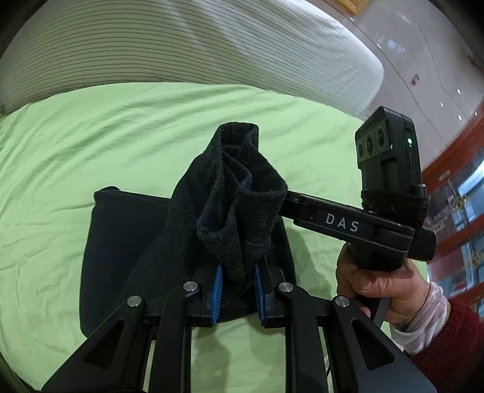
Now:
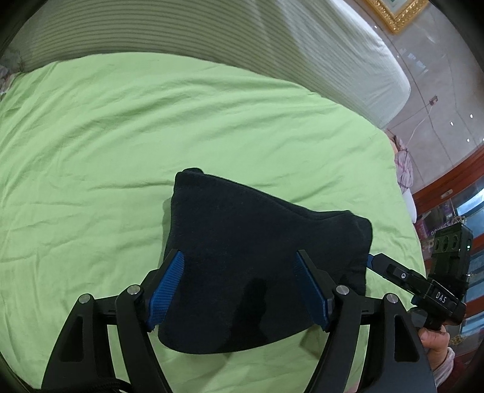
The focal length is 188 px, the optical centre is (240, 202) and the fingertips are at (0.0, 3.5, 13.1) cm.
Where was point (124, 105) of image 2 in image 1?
[74, 139]
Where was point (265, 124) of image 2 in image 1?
[203, 132]
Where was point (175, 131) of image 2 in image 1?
[116, 154]
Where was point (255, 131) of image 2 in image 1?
[193, 141]
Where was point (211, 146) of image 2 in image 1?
[146, 162]
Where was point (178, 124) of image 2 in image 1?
[119, 147]
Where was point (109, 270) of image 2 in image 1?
[64, 274]
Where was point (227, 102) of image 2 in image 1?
[164, 118]
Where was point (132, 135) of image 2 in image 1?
[82, 163]
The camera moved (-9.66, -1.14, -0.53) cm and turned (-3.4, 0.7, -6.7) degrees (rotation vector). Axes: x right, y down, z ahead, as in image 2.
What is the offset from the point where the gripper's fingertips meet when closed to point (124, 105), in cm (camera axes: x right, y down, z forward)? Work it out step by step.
Match in image 1: (74, 139)
Lens distortion: too large to triangulate
Depth: about 20.9 cm
Right of the camera: about -16.9 cm
Down from the camera: about -14.1 cm
From the fingertips = (right, down, depth) - fingertips = (-16.9, -14.1, 20.9) - (0.0, 3.5, 13.1) = (-16.9, -17.6, 7.8) cm
Between the fingers? no
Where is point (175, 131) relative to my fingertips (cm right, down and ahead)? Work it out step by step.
Match in image 1: (116, 154)
Lens distortion: too large to triangulate
Depth: about 23.8 cm
Right of the camera: about -8.9 cm
Down from the camera: about -9.8 cm
From the fingertips = (right, down, depth) - fingertips = (-8.9, -9.8, 23.8) - (0.0, 3.5, 13.1) = (-8.9, -13.3, 10.7) cm
Between the fingers? no
